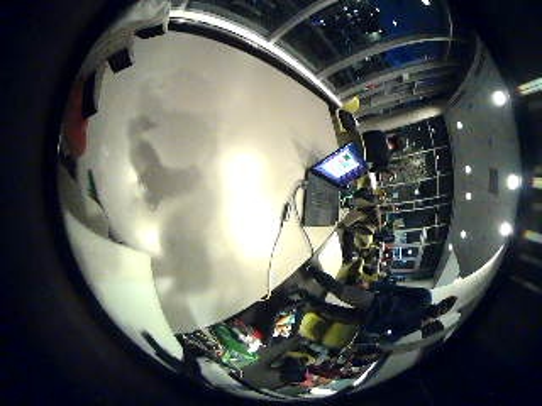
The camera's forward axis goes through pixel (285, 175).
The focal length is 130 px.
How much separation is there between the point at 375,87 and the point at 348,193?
3.567m

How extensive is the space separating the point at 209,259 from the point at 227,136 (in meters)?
0.323

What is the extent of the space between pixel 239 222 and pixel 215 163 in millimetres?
166

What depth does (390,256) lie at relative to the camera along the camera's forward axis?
2.320 metres

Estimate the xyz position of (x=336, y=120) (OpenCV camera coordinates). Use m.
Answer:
(0.795, -0.793, 1.939)

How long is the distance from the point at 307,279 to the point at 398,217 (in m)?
5.712

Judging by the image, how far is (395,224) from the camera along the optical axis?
443.4 centimetres

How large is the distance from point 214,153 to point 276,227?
0.297m

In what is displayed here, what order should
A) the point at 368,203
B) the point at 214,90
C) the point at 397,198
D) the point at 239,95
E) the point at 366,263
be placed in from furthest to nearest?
the point at 397,198
the point at 366,263
the point at 368,203
the point at 239,95
the point at 214,90

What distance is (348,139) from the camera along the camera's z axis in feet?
4.182

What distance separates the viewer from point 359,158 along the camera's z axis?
1.841 ft

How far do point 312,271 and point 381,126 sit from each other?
4.665 metres

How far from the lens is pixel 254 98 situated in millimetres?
428

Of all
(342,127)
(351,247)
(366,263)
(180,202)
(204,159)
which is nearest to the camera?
(180,202)

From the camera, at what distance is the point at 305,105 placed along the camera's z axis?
70.5cm

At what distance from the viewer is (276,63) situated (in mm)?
1712

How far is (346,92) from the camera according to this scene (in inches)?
112.49

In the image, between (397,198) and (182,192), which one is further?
(397,198)

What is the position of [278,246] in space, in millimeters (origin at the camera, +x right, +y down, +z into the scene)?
(-30, 257, 385)

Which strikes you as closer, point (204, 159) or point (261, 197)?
point (204, 159)

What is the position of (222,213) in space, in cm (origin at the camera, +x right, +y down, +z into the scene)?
(-16.0, 11.0, 28.3)

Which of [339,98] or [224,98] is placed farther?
[339,98]

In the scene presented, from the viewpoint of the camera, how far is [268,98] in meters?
0.481
